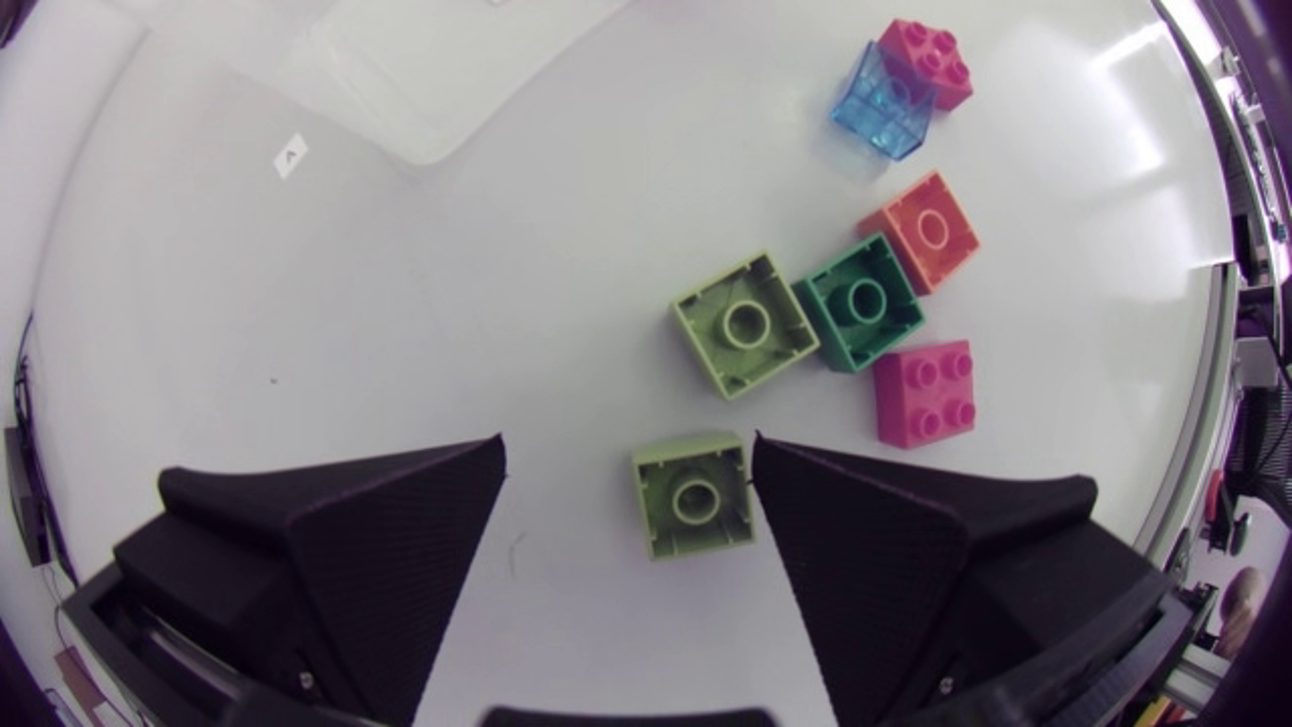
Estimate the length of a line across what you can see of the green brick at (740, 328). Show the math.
Real size ≈ 3.1 cm
Edges: (697, 353), (794, 299)
Size in pixels = sqrt((794 - 697)^2 + (353 - 299)^2) = 111 px
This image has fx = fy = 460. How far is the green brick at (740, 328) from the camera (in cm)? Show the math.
Depth = focal length * real size / size in pixels = 460 * 3.1 / 111 = 12.8 cm
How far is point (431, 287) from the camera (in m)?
0.147
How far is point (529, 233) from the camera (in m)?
0.147
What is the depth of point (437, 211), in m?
0.148
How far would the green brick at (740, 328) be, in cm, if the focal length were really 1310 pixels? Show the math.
Depth = focal length * real size / size in pixels = 1310 * 3.1 / 111 = 36.6 cm
